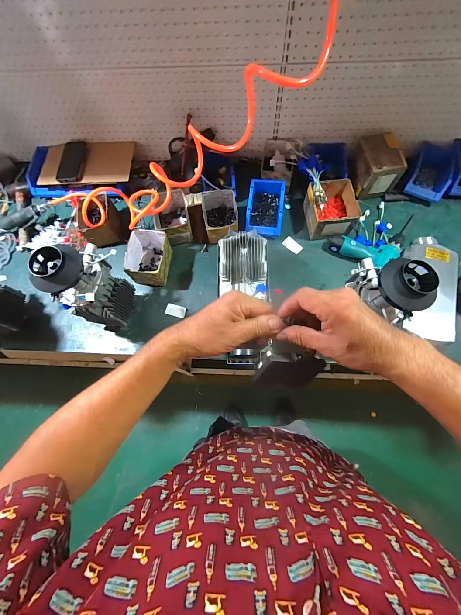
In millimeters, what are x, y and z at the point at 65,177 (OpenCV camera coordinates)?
(-574, -453, 917)

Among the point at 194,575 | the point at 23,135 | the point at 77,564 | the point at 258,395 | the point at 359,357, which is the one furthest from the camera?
the point at 258,395

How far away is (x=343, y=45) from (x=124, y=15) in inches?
21.51

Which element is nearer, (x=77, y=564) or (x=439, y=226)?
(x=77, y=564)

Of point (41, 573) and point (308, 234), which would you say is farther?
point (308, 234)

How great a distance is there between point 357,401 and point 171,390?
3.304 ft

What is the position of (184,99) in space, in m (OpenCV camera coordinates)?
(-0.142, -0.634, 0.804)

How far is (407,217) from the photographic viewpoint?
2.958 feet

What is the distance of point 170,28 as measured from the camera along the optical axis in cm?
65.1

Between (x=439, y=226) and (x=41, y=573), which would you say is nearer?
(x=41, y=573)

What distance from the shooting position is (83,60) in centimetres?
73.5

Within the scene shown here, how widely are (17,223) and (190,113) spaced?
0.70 m

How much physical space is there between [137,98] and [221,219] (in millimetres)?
436

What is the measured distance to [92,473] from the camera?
0.979 ft

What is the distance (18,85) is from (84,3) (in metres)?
0.38

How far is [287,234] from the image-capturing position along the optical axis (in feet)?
2.99

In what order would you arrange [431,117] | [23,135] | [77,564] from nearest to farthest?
[77,564] → [431,117] → [23,135]

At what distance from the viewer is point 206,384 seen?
143.4 centimetres

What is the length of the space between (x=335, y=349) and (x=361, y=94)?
865mm

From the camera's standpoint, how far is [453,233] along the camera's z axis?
2.865ft

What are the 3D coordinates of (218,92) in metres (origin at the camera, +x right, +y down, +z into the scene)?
(-0.036, -0.640, 0.786)

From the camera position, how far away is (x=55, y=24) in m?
0.67

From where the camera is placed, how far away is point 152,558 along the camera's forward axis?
198 millimetres
